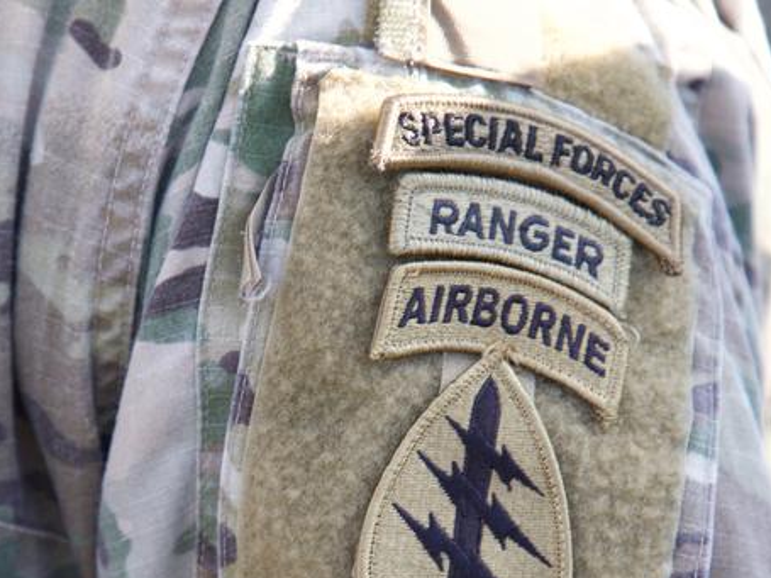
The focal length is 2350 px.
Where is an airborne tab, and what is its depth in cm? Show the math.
Pixel: (504, 322)
Edges: (385, 292), (629, 356)
Size in the image = sqrt((629 - 385)**2 + (356 - 292)**2) = 252 px
Physical size ~ 6.0 cm
Depth = focal length * physical size / size in the image = 2350 * 6.0 / 252 = 56.0 cm
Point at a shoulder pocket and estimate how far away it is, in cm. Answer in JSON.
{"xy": [463, 461], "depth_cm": 55.5}
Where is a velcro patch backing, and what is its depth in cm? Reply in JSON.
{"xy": [338, 482], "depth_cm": 55.5}
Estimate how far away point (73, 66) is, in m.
0.61
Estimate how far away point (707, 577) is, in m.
0.57
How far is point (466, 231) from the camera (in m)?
0.56
